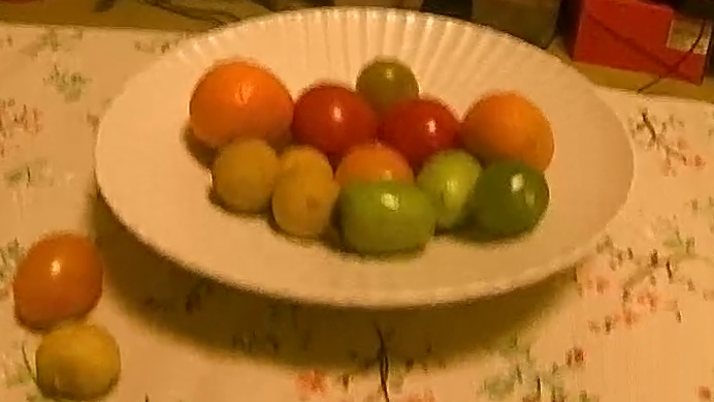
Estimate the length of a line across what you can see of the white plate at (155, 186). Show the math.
True size ≈ 20.2 cm
Edges: (96, 148), (631, 168)
Apparent size = √((631 − 96)² + (168 − 148)²) = 535 px
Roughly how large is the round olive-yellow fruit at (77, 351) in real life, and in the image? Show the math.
True size ≈ 2.5 cm
Edges: (77, 321), (77, 399)
Apparent size = 399 − 321 = 78 px
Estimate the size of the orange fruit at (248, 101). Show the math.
True size ≈ 4.0 cm
Edges: (189, 107), (291, 98)
Apparent size = √((291 − 189)² + (107 − 98)²) = 102 px
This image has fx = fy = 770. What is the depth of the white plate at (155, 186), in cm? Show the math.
Distance = focal length × true size ÷ apparent size = 770 × 20.2 ÷ 535 = 29.1 cm
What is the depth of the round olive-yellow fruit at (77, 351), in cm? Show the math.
Distance = focal length × true size ÷ apparent size = 770 × 2.5 ÷ 78 = 24.7 cm
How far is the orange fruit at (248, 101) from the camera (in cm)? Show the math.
Distance = focal length × true size ÷ apparent size = 770 × 4.0 ÷ 102 = 30.2 cm
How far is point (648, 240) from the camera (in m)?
0.296
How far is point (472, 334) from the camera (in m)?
0.260
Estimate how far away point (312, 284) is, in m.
0.237
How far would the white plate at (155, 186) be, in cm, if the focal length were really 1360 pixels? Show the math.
Distance = focal length × true size ÷ apparent size = 1360 × 20.2 ÷ 535 = 51.3 cm
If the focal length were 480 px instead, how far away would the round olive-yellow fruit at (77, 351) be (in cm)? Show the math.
Distance = focal length × true size ÷ apparent size = 480 × 2.5 ÷ 78 = 15.4 cm
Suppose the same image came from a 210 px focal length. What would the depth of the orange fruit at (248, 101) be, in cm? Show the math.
Distance = focal length × true size ÷ apparent size = 210 × 4.0 ÷ 102 = 8.2 cm
